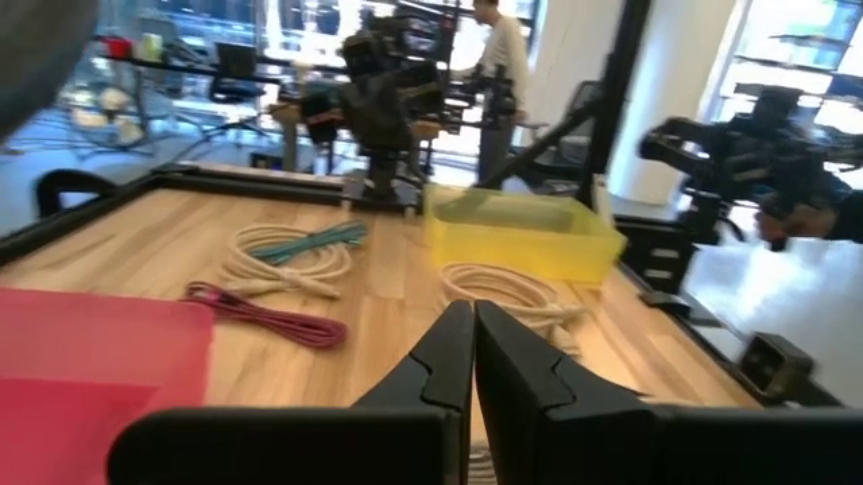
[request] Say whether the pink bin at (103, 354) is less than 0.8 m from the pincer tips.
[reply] Yes.
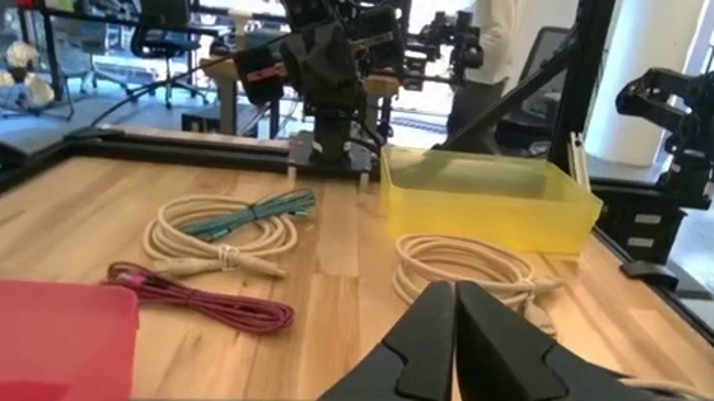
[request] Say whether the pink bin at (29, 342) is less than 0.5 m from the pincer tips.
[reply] Yes.
